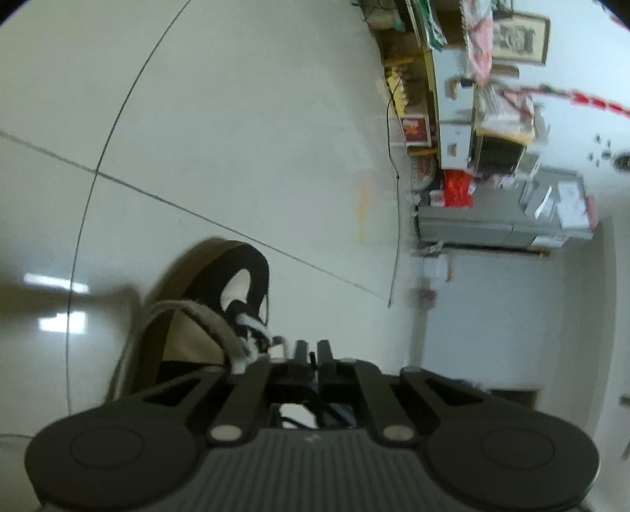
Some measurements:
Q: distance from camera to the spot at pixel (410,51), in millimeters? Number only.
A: 906
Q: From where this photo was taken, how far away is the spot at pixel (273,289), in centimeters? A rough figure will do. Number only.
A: 36
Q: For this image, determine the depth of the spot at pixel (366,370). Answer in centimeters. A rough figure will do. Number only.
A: 10
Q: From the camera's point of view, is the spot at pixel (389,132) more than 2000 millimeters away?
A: No.
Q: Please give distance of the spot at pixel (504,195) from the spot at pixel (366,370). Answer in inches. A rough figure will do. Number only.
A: 91
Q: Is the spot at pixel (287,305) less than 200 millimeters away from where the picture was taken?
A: No.
